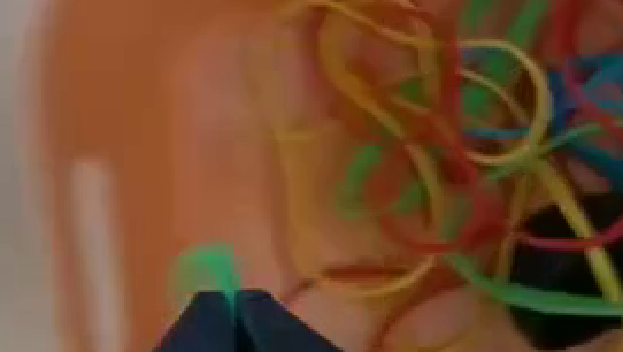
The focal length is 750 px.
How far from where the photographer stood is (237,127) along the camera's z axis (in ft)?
0.70

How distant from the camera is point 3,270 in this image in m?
0.23

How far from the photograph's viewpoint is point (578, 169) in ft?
0.68

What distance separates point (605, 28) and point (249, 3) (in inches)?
3.56

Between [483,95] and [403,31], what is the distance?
27mm

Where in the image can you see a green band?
(208, 265)

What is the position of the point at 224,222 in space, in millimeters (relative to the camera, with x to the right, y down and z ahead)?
(-26, 13, 216)

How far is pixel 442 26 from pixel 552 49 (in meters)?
0.03

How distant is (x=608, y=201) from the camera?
0.678 ft

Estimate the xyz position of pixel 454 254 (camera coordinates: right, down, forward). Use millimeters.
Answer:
(37, 22, 214)

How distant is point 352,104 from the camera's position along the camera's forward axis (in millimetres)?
212

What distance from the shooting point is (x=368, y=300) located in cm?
21.7

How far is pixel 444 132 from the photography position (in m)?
0.21

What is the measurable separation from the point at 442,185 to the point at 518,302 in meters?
0.04

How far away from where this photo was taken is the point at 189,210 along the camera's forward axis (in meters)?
0.21
